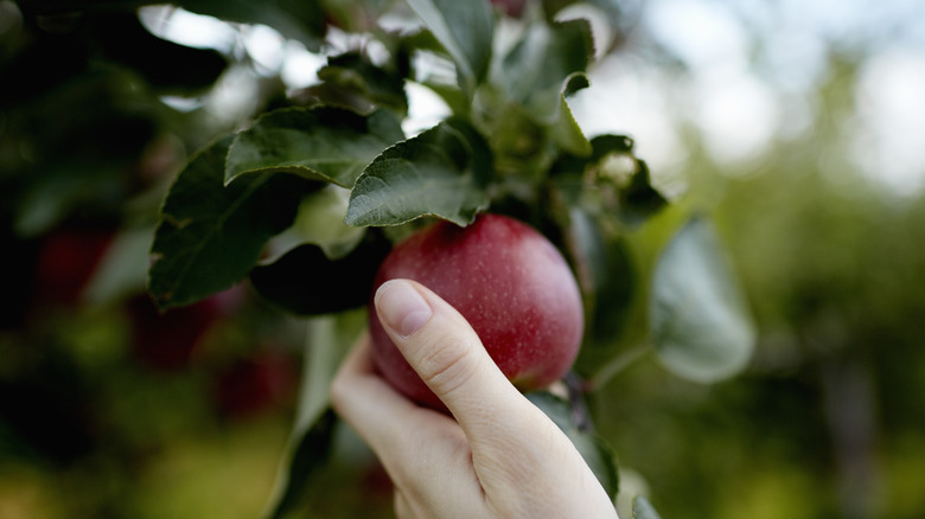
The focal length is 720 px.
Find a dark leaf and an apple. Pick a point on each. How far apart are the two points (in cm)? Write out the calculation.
Dark leaf: pixel (312, 145), depth: about 21.2 cm
Apple: pixel (490, 300), depth: about 22.2 cm
Gap across the image: about 7.0 cm
Depth gap = 22.2 - 21.2 = 1.0 cm
Total distance = sqrt(gap across the image^2 + depth gap^2) = sqrt(7.0^2 + 1.0^2) = 7.1 cm
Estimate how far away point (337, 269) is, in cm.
25.1
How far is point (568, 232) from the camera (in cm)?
29.0
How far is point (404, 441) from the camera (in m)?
0.240
